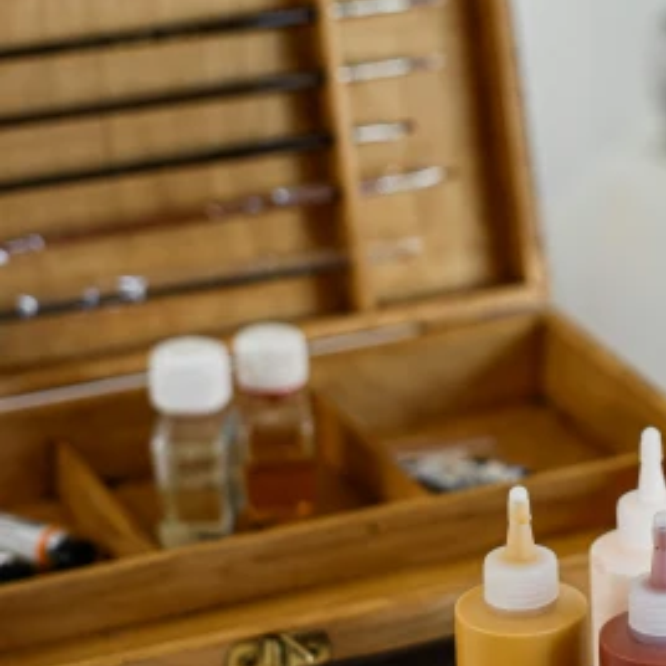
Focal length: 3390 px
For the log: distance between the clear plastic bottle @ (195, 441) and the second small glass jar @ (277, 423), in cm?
roughly 3.8 cm
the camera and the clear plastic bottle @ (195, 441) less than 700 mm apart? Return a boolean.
false
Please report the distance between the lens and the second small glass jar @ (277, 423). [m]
It's roughly 1.541 m from the lens.
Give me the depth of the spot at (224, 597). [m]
That's 1.443 m.
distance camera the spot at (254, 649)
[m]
Around 1.355 m.
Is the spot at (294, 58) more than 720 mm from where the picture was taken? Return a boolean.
true
